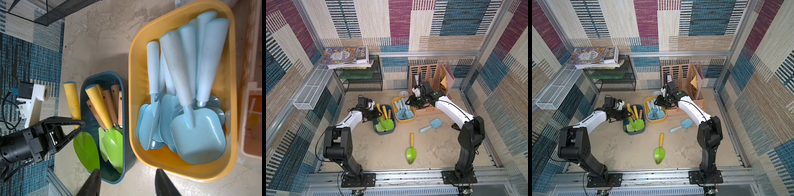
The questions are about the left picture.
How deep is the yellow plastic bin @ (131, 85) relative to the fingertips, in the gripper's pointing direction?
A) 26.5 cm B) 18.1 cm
B) 18.1 cm

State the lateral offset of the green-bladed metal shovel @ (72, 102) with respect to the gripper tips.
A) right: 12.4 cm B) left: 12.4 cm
B) left: 12.4 cm

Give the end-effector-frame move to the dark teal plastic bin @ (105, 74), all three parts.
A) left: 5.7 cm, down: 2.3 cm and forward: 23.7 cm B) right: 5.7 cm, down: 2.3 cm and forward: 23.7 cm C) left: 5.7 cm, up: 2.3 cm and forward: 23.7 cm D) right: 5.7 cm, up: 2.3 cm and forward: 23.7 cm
C) left: 5.7 cm, up: 2.3 cm and forward: 23.7 cm

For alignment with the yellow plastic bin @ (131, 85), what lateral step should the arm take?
right: 0.6 cm

